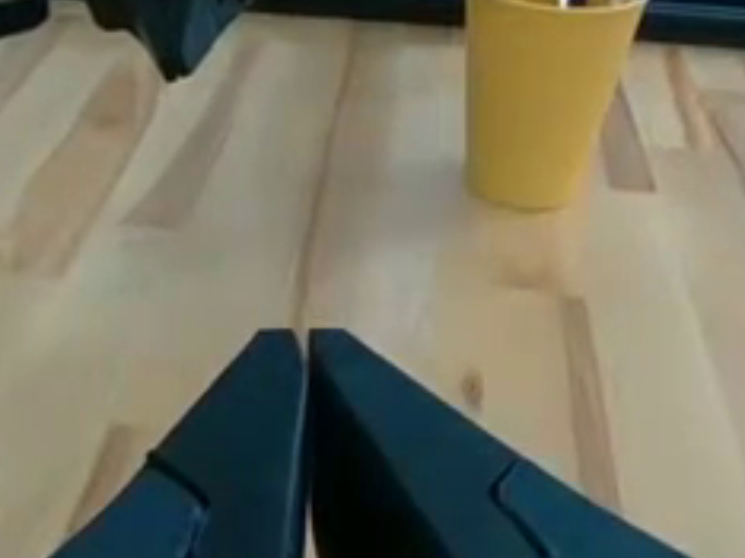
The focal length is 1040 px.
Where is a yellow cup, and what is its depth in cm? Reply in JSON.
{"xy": [546, 52], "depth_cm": 44.9}
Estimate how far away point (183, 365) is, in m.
0.40
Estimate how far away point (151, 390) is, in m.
0.39
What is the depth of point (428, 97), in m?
0.60
